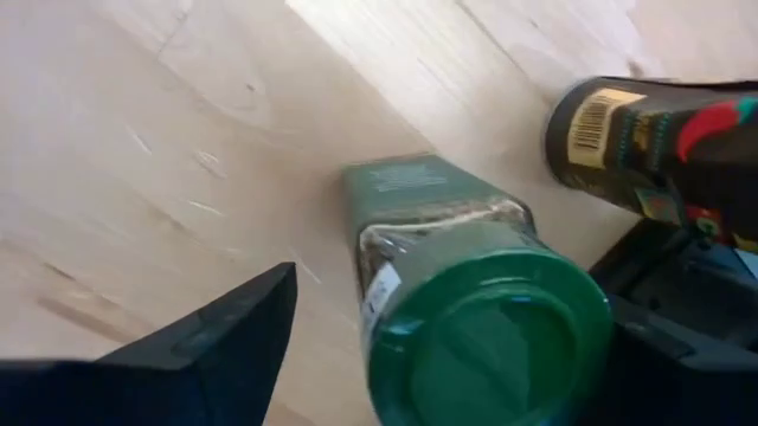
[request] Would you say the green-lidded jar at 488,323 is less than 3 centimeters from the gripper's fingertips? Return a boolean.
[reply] False
